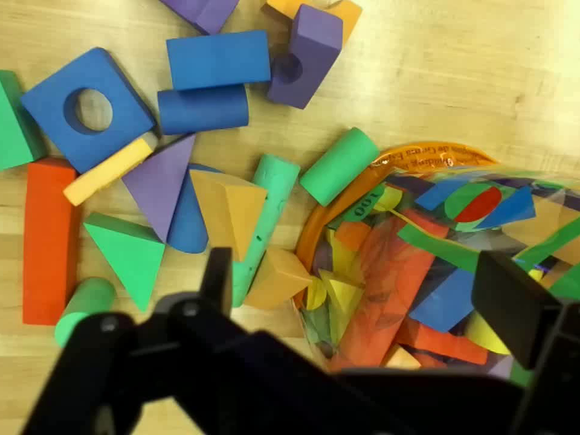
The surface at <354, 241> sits 16 in from the camera.
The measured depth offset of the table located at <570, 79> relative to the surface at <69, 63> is 5 in.
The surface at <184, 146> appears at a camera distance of 15 in.
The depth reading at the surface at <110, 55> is 14 in.
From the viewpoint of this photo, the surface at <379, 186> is 15 in away.
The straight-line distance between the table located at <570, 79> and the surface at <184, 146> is 16 in.
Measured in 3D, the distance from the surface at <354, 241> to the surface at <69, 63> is 11 in.
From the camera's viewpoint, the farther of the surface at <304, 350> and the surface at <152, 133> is the surface at <304, 350>.
